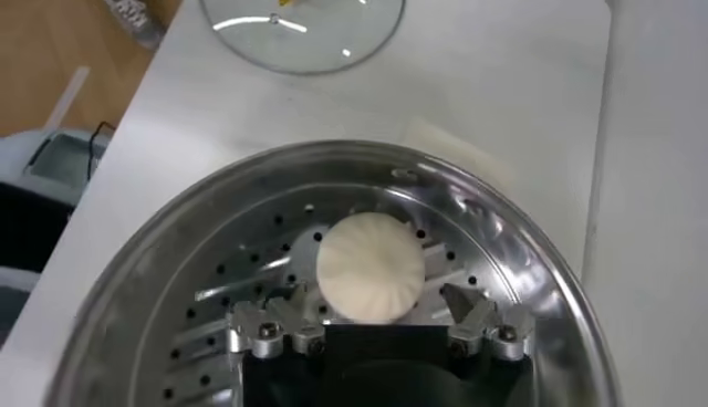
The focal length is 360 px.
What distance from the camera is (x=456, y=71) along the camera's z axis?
500mm

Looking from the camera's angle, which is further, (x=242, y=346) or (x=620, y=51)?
(x=620, y=51)

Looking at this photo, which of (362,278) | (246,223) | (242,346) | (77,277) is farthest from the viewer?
(77,277)

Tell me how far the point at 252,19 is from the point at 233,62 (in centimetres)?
7.1

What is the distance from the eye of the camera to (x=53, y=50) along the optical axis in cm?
128.0

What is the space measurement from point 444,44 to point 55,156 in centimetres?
105.9

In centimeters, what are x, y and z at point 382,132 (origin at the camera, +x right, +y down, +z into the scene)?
(3.1, -9.4, 46.8)

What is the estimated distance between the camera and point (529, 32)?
1.733ft

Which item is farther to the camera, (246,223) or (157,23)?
(157,23)

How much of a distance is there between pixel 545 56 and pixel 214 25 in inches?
18.39

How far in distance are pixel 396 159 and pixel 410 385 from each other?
0.14 metres

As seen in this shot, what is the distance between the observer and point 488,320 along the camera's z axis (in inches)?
6.41

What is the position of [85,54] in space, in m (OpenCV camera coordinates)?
(-0.978, -0.539, 1.288)

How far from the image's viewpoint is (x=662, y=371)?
1.275ft

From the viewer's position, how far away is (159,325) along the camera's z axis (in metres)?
0.25

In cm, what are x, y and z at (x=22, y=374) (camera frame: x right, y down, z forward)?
(-33.8, 17.0, 36.3)

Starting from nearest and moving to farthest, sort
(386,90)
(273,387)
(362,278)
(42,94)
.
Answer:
(273,387)
(362,278)
(386,90)
(42,94)

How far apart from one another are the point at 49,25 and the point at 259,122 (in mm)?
1412

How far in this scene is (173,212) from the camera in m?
0.20

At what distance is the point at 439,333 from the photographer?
15.5cm

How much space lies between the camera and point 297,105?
466mm

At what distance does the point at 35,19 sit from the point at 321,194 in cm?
166.1
